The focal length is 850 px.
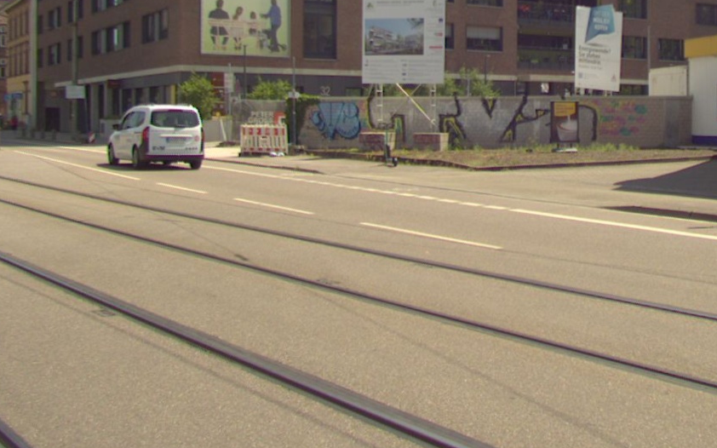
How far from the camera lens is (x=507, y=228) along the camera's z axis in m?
11.1

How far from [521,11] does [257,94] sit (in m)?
19.8

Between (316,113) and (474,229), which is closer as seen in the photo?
(474,229)

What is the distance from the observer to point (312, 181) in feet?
64.8

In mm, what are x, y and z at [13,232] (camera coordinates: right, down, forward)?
(-4093, 54, 11022)

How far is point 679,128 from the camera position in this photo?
27235 mm

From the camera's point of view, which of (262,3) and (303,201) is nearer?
(303,201)

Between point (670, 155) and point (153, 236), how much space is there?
52.5ft

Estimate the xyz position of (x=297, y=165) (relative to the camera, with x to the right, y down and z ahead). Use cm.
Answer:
(-172, -167, 2524)

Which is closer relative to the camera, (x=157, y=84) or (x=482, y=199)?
(x=482, y=199)

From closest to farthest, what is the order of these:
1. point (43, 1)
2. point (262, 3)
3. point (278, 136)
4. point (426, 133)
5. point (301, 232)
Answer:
point (301, 232)
point (426, 133)
point (278, 136)
point (262, 3)
point (43, 1)

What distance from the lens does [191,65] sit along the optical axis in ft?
153

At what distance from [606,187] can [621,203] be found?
363cm

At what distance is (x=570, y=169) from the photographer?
21.6m

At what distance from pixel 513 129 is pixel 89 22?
4317 centimetres

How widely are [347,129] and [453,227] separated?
67.8ft

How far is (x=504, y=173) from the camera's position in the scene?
2136cm

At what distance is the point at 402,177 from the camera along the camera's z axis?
21431 millimetres

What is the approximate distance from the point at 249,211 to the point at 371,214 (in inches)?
72.9

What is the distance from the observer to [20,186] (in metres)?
18.2

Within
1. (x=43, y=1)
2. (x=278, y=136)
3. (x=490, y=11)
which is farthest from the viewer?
(x=43, y=1)

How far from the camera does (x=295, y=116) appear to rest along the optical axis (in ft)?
105

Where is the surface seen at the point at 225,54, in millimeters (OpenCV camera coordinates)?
(-7254, -9056, 47330)
